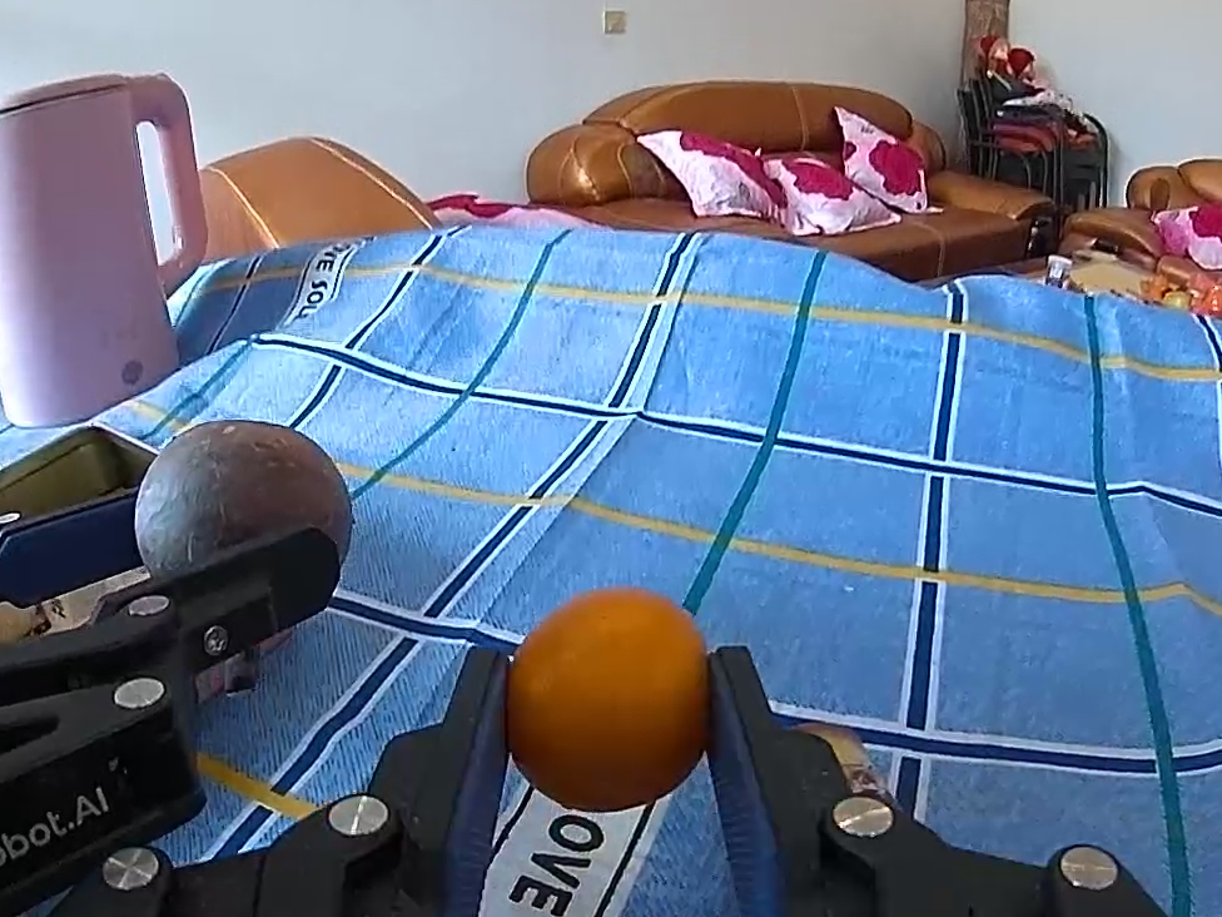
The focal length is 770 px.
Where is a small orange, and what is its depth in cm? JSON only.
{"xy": [609, 683], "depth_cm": 10.9}
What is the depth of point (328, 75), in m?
2.041
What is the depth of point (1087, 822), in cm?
15.5
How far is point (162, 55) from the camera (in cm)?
171.8
